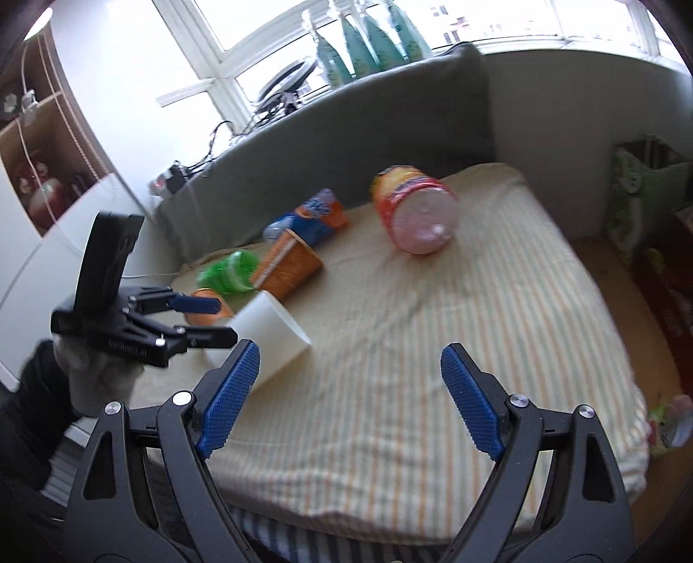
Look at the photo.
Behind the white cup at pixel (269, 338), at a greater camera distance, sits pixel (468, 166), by 163 mm.
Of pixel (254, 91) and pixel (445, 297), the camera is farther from pixel (254, 91).
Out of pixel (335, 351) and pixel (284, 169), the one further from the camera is pixel (284, 169).
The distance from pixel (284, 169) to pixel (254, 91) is 961 mm.
